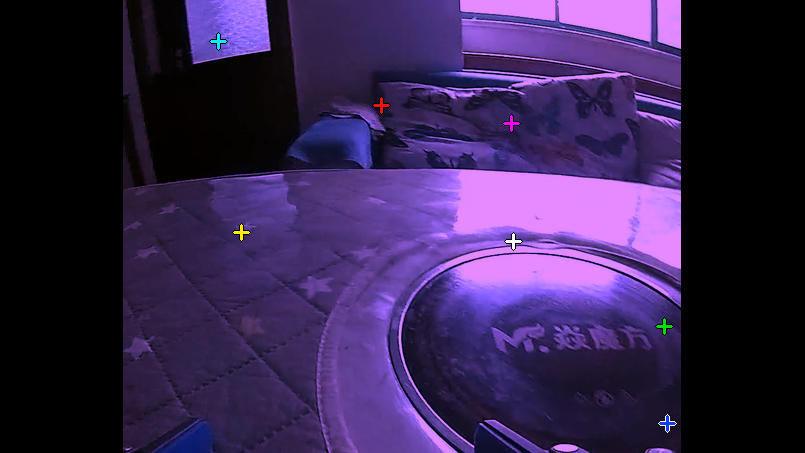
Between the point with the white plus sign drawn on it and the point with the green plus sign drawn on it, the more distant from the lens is the point with the white plus sign drawn on it.
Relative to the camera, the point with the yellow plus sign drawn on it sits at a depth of 401 millimeters.
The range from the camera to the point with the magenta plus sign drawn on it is 1730 millimeters.
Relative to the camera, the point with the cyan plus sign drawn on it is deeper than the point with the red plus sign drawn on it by 378 millimeters.
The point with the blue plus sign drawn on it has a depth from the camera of 191 millimeters.
